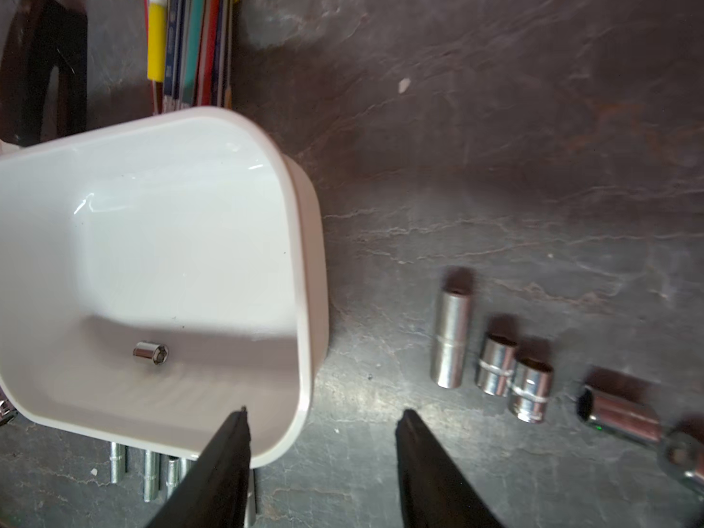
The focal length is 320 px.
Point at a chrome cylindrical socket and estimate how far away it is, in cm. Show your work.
Position in the image: (533, 376)
Edge pixels: (522, 420), (536, 360)
Span in pixels = √((536 − 522)² + (420 − 360)²) = 62 px
Physical span ≈ 2.9 cm
Distance = focal length × physical span ÷ span in pixels = 320 × 2.9 ÷ 62 = 15.0 cm
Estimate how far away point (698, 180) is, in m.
0.140
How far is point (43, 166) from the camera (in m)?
0.206
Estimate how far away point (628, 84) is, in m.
0.146
